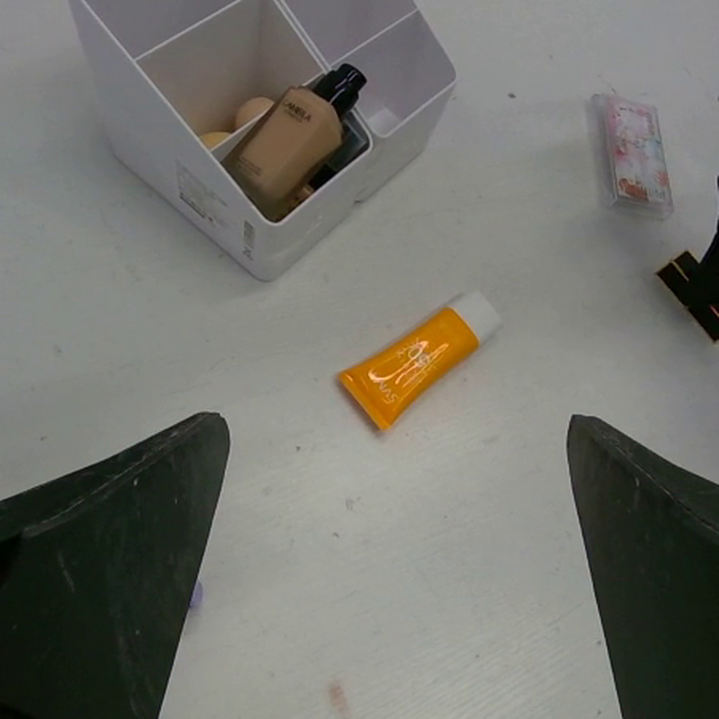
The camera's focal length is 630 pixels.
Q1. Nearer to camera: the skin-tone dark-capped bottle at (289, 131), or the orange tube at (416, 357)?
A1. The skin-tone dark-capped bottle

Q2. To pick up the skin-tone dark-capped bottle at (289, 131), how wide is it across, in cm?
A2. 4.2 cm

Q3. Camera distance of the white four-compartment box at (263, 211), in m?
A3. 0.355 m

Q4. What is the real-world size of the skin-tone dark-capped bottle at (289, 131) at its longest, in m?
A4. 0.096 m

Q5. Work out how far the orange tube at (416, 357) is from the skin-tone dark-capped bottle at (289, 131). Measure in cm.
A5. 15.4 cm

